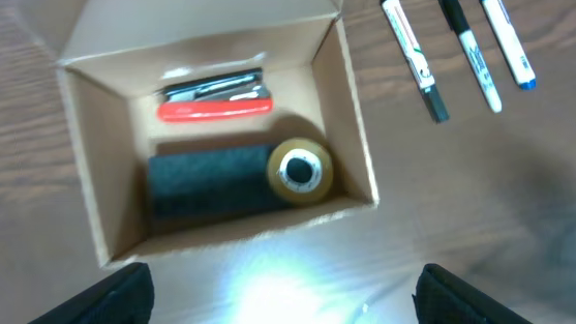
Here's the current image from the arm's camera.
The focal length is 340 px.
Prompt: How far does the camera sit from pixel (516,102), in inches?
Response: About 13.8 in from the camera.

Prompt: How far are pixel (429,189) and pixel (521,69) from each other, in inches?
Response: roughly 5.9 in

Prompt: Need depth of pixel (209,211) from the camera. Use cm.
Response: Somewhere near 29.1 cm.

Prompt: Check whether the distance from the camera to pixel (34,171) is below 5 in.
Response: No.

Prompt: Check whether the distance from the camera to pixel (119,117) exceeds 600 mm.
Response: No.

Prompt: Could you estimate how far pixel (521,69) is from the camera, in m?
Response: It's 0.336 m away.

